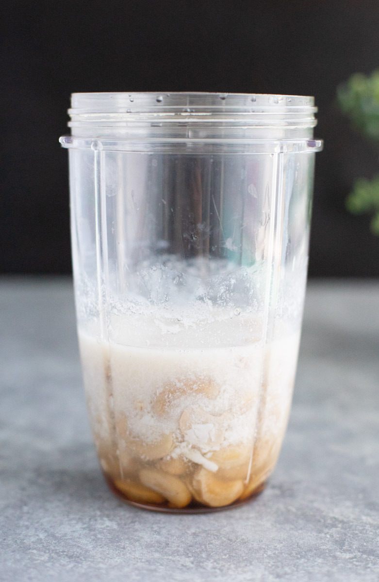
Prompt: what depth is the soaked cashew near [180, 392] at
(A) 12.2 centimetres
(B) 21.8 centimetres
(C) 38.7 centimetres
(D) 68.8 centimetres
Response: (C) 38.7 centimetres

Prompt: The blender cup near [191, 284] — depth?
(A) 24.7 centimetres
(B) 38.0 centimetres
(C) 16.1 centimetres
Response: (B) 38.0 centimetres

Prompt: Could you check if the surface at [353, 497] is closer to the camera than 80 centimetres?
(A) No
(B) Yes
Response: (B) Yes

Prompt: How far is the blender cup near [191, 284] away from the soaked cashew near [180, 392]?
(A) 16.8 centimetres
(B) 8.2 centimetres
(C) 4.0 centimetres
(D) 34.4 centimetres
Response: (C) 4.0 centimetres

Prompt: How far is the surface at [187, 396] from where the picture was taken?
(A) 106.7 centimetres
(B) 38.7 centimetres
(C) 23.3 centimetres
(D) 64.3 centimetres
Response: (B) 38.7 centimetres

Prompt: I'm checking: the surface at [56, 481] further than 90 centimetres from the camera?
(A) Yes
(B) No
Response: (B) No

